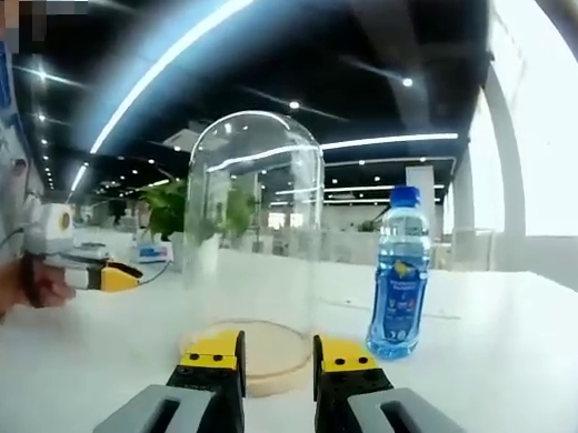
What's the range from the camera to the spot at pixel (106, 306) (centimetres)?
around 29.7 centimetres
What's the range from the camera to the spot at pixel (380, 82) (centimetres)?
around 264.1 centimetres
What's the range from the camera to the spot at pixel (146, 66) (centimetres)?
around 209.7 centimetres
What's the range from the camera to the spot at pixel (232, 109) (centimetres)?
around 334.4 centimetres
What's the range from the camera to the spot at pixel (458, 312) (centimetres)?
around 34.7 centimetres
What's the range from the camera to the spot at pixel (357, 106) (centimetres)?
around 318.1 centimetres
